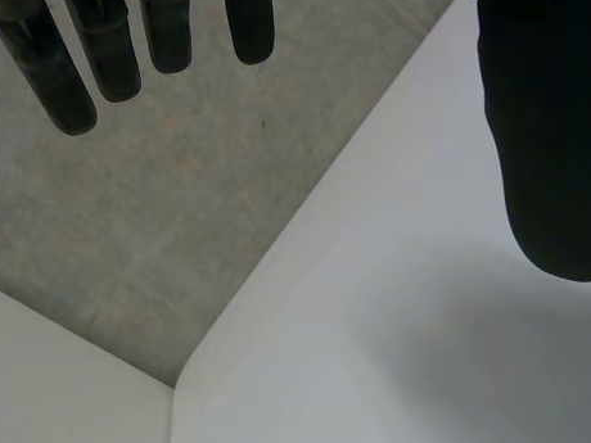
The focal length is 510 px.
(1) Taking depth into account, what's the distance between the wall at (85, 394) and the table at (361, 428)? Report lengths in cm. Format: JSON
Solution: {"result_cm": 36.3}
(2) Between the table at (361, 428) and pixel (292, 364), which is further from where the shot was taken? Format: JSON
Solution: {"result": "pixel (292, 364)"}
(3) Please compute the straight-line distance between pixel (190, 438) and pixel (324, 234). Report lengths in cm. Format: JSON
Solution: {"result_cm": 25.4}
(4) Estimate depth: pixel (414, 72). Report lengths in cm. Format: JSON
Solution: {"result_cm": 60.0}
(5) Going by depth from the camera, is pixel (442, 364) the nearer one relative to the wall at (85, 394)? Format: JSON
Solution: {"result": true}
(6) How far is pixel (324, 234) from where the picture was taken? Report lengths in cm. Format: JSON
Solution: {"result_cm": 54.4}
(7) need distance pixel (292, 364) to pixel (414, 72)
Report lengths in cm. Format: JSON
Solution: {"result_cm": 37.0}
